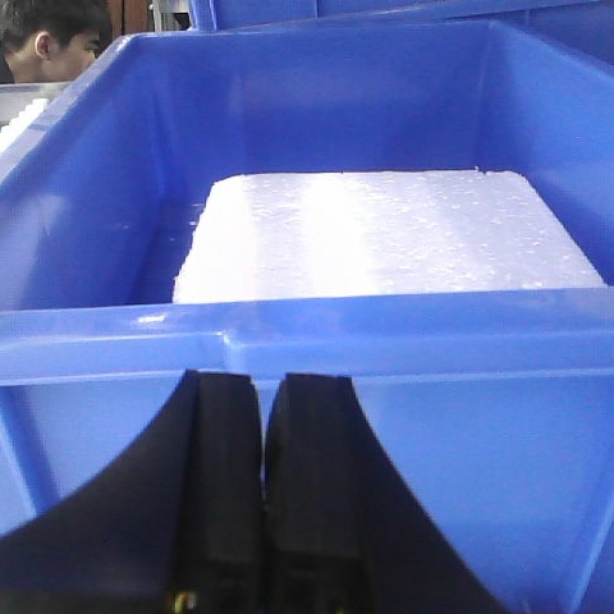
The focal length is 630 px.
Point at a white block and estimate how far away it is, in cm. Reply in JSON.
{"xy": [278, 236], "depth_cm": 41.7}
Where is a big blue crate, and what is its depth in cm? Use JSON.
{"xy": [519, 406], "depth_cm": 19.6}
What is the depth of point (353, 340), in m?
0.162
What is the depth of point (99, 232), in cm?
40.4
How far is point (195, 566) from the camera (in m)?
0.075
